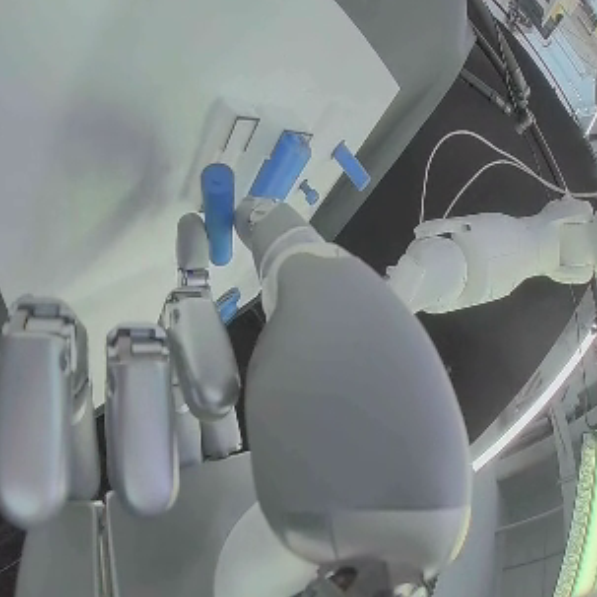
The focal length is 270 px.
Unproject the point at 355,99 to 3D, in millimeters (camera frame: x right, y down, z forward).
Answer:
(60, -150, 228)

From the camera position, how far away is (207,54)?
0.089 m

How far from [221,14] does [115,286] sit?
143mm

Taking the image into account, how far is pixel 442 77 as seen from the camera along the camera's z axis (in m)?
0.426

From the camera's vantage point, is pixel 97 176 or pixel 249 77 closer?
pixel 97 176

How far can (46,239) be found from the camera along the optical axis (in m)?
0.080

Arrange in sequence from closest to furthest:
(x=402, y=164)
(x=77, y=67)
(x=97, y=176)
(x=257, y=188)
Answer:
(x=77, y=67), (x=97, y=176), (x=257, y=188), (x=402, y=164)

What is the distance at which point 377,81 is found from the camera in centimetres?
23.6

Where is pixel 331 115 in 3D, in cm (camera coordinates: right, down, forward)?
(3.4, -12.8, 21.5)

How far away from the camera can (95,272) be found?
0.122 metres

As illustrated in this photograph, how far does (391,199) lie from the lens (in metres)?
0.750

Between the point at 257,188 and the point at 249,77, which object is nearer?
the point at 249,77

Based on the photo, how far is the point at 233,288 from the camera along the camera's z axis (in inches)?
14.34

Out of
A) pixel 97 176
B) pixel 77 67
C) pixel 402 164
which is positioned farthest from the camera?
pixel 402 164

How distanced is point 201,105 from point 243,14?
0.039 metres

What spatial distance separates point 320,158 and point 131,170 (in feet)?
0.664

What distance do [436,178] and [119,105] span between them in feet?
2.588

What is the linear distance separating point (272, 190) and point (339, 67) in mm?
94

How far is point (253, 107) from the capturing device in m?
0.136

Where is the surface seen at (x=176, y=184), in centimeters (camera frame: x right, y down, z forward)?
(-6.7, -5.2, 13.2)

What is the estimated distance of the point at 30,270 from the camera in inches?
3.15

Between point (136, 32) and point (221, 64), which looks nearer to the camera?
point (136, 32)

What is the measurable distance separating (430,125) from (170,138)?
0.753 m
